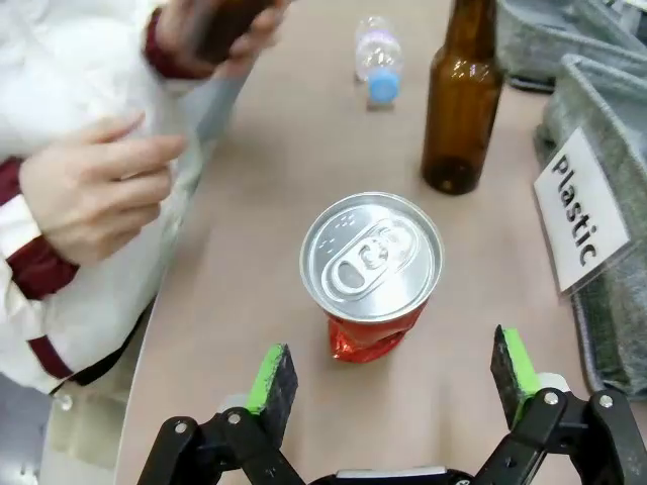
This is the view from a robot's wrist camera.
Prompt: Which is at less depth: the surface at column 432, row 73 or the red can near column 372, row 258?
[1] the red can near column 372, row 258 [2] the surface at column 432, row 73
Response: 1

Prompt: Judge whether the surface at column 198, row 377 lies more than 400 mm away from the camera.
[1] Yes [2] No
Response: 2

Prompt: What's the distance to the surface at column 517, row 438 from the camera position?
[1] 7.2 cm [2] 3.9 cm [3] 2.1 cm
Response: 1

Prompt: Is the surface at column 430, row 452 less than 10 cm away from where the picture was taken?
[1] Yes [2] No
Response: 2

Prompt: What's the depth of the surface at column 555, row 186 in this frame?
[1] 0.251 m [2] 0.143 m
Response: 1

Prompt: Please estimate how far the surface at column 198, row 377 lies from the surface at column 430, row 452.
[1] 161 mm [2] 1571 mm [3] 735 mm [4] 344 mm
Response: 1

